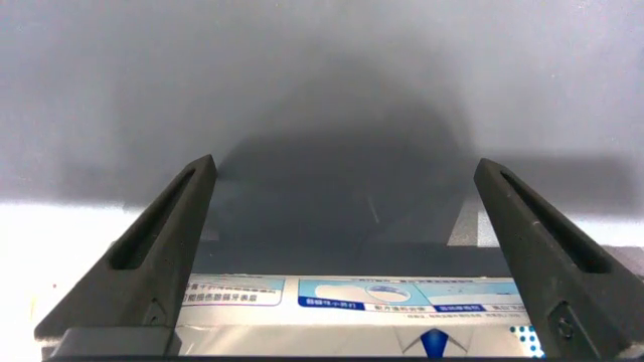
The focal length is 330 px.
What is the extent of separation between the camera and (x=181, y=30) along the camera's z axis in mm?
129

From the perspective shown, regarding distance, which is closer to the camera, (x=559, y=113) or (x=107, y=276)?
(x=107, y=276)

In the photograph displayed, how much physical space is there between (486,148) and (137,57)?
0.146m

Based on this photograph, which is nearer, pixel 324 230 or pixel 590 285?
pixel 590 285

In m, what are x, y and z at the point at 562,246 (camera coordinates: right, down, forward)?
(0.065, 0.016, 0.089)

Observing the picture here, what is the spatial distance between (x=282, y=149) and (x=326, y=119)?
0.87 inches

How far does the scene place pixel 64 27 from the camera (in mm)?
129

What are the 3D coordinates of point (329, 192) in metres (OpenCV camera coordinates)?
(0.004, 0.003, 0.140)

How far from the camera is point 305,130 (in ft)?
0.446

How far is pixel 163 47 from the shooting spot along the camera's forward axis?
5.14 inches

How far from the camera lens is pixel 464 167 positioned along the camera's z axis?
0.455 ft

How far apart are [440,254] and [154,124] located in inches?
5.21

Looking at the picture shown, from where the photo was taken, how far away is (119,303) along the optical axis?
68mm

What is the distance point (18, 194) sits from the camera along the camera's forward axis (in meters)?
0.139

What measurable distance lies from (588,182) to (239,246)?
150 mm

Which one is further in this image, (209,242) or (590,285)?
(209,242)

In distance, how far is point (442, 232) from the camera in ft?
0.469

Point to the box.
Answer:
(351,301)
